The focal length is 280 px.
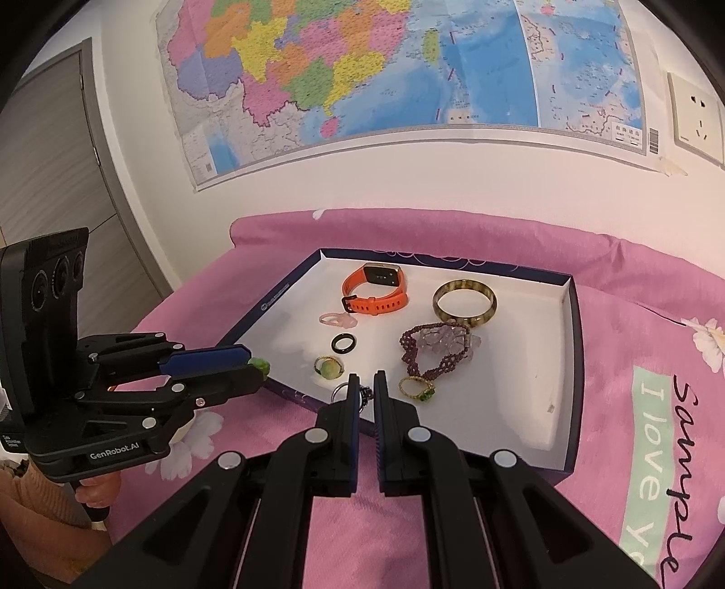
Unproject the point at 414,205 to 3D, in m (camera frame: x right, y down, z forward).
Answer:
(0.069, -0.149, 0.357)

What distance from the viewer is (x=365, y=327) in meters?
0.263

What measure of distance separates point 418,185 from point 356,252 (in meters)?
0.125

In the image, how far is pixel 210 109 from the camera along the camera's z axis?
402 mm

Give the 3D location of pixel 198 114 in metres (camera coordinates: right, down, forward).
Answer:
(-0.377, -0.455, 0.427)

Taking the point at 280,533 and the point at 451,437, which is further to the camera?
the point at 451,437

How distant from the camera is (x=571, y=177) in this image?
217mm

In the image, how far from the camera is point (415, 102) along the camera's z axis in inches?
10.13

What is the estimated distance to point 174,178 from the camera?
0.648 m

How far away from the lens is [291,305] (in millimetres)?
312

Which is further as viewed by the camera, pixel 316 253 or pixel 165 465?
pixel 316 253

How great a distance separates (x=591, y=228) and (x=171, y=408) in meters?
0.409

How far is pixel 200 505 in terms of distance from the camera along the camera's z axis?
0.050m

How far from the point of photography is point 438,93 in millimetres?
236

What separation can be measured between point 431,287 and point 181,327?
34.9 centimetres

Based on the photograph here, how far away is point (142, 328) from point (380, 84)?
1.728 feet

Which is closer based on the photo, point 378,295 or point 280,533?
point 280,533
